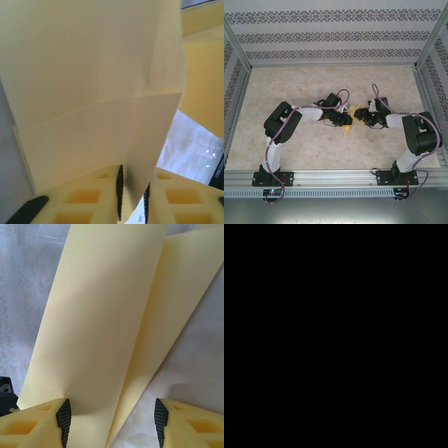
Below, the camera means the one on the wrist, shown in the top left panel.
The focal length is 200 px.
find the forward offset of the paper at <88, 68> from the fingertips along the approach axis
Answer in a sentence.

Only counting the approach direction, the paper at <88, 68> is forward of the fingertip plane by 1.8 centimeters.

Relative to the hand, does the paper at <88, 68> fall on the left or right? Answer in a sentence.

From the hand's current position, the paper at <88, 68> is to the left.

